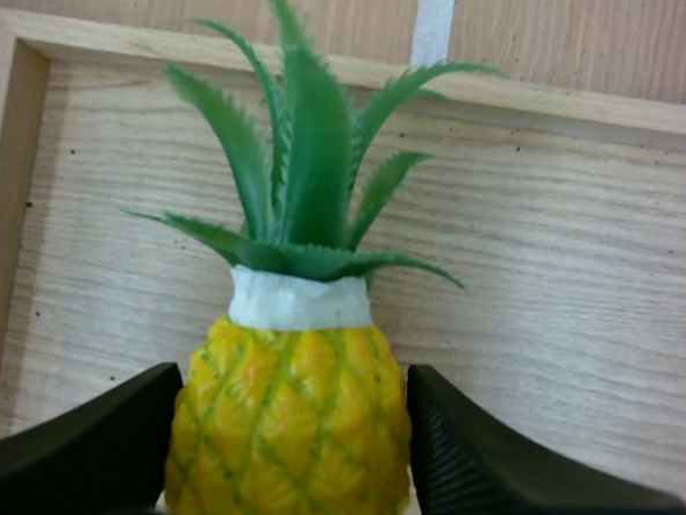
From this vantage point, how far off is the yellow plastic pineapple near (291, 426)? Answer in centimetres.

around 8 centimetres

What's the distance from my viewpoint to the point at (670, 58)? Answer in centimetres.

around 15 centimetres

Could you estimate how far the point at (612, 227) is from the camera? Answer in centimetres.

around 14 centimetres

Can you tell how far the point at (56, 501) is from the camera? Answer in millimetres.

around 72 millimetres

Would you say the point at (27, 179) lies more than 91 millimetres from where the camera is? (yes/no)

yes

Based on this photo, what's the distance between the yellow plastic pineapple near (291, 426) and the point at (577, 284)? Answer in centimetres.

around 10 centimetres

